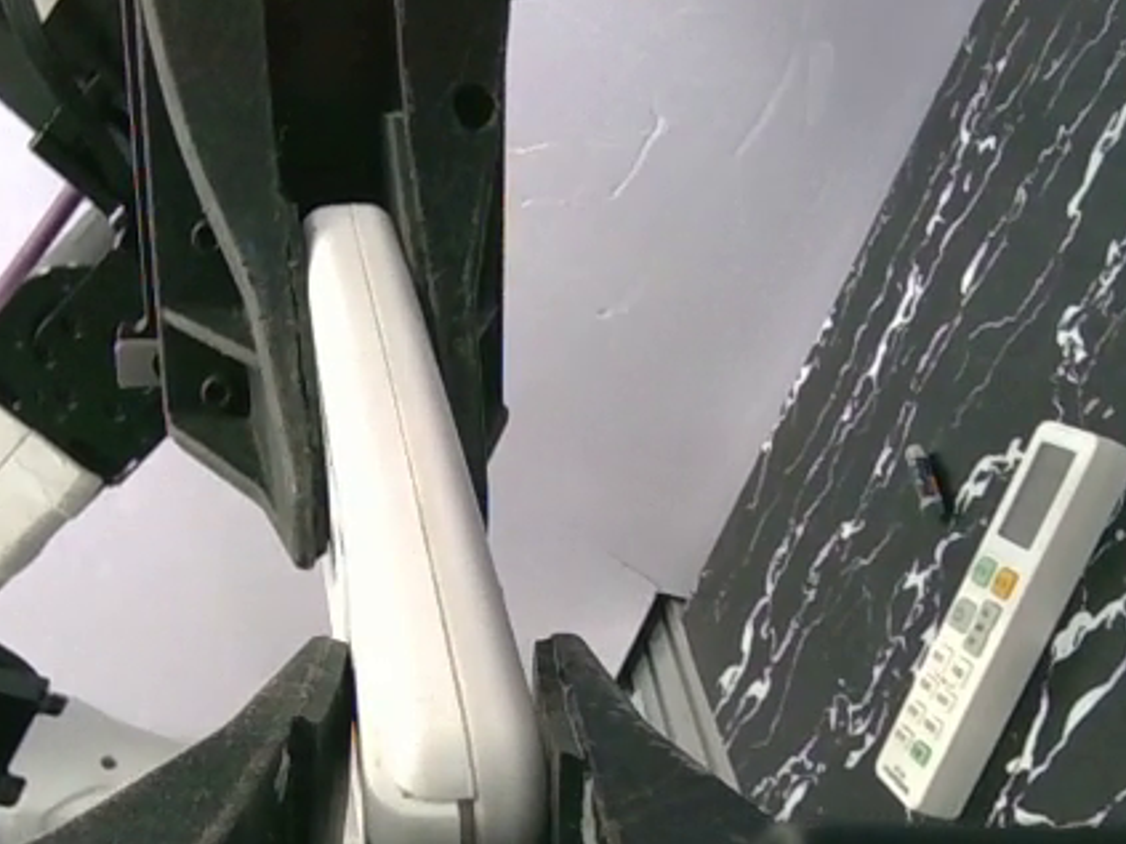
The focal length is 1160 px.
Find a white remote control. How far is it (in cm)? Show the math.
Pixel: (983, 656)
Endpoints: (955, 597), (1048, 644)
Span in pixels = sqrt((1048 - 955)^2 + (644 - 597)^2) = 104 px
Actual span ≈ 3.6 cm
Depth = focal length * actual span / span in pixels = 1160 * 3.6 / 104 = 40.2 cm
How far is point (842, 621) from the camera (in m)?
0.562
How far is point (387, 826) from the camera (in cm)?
10.7
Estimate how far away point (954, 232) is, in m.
0.586
